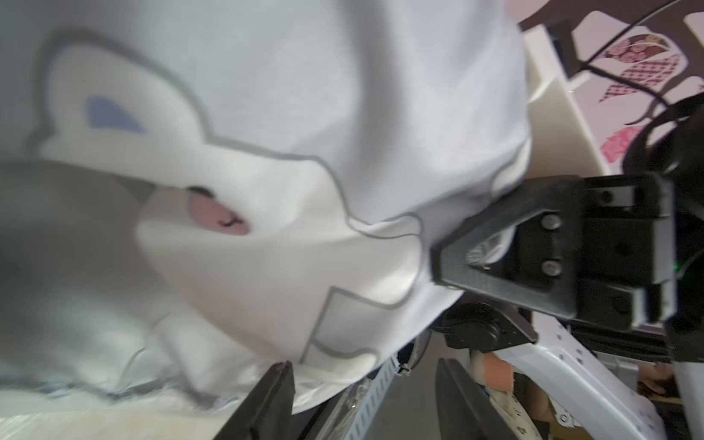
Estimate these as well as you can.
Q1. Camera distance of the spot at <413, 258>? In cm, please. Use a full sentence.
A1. The spot at <413, 258> appears at a camera distance of 10.7 centimeters.

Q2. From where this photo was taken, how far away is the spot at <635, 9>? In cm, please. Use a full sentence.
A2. The distance from the camera to the spot at <635, 9> is 36.3 centimeters.

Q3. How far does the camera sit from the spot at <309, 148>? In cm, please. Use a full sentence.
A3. The distance from the camera to the spot at <309, 148> is 7.5 centimeters.

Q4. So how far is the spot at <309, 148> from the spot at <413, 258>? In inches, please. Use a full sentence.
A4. The actual distance between the spot at <309, 148> and the spot at <413, 258> is close to 2.2 inches.

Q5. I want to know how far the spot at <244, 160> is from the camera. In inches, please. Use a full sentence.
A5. The spot at <244, 160> lies at roughly 2.7 inches from the camera.

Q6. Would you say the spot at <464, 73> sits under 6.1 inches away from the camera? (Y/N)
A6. Y

